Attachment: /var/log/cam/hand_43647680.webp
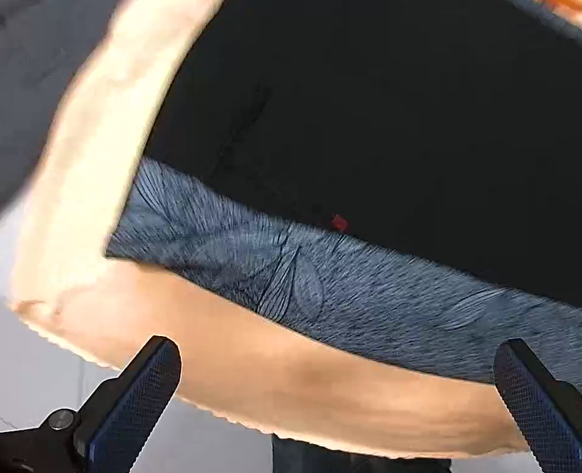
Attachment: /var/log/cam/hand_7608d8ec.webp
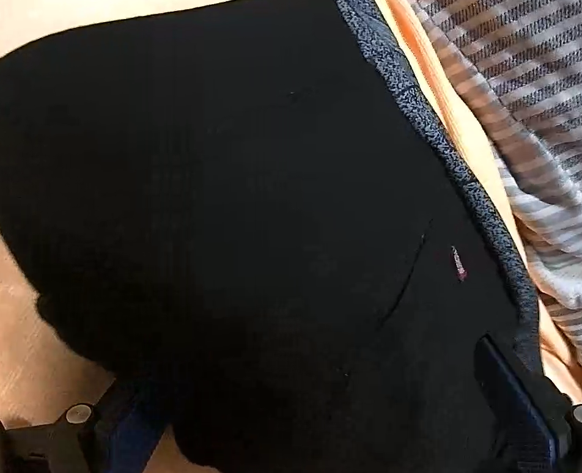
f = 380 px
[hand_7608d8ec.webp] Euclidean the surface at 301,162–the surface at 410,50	12.9 cm.
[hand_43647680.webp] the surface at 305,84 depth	24.2 cm.
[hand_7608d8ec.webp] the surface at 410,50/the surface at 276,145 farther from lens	The surface at 410,50.
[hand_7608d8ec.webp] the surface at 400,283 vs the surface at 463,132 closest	The surface at 400,283.
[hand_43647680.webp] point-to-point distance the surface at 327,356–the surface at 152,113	21.6 cm.
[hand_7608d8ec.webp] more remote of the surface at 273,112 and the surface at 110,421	The surface at 273,112.
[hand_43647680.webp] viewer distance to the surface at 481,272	23.1 cm.
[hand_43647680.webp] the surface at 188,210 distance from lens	23.9 cm.
